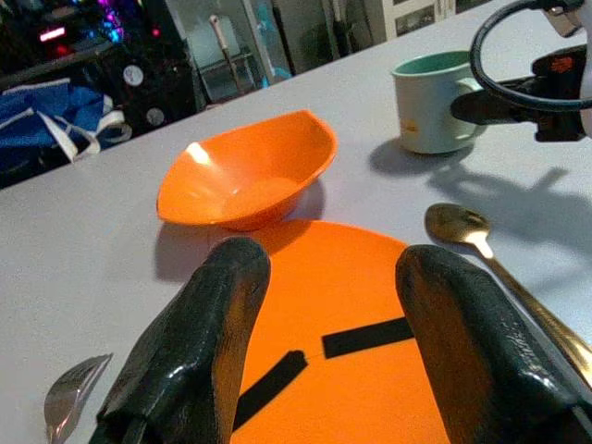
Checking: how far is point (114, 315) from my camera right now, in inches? around 13.0 inches
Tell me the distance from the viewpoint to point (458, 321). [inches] around 2.7 inches
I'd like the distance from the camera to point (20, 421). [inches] around 10.5 inches
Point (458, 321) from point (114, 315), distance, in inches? around 12.9 inches
